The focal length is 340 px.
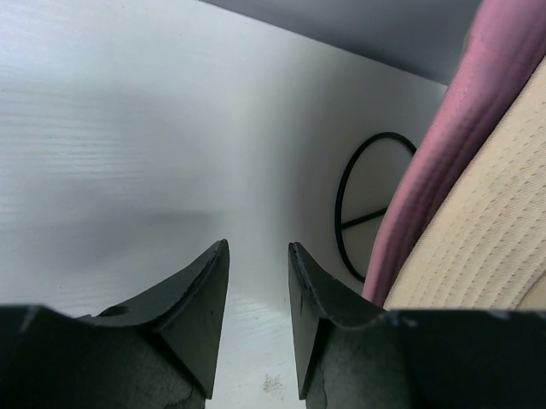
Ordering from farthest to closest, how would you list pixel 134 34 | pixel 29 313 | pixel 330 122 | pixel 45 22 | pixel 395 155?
pixel 395 155 → pixel 330 122 → pixel 134 34 → pixel 45 22 → pixel 29 313

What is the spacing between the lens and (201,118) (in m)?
0.196

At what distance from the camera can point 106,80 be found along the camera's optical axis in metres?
0.165

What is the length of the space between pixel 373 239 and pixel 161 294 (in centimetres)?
24.9

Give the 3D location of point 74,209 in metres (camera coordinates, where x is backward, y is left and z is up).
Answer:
(-0.163, 0.096, 0.000)

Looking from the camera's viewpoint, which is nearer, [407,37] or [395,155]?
[407,37]

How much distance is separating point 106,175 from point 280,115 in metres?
0.118

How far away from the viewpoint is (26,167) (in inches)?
5.89

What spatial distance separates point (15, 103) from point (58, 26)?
40 millimetres

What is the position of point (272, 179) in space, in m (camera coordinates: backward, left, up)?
(-0.231, -0.001, 0.020)

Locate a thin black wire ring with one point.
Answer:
(367,220)

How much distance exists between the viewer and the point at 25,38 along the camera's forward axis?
5.69 inches

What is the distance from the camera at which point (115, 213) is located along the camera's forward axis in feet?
0.571

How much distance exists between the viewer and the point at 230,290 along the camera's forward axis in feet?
0.724

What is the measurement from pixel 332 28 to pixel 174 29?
120 mm

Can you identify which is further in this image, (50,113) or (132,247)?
(132,247)

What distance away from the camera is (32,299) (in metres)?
0.156

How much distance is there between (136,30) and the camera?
17.0cm

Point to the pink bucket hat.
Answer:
(439, 158)
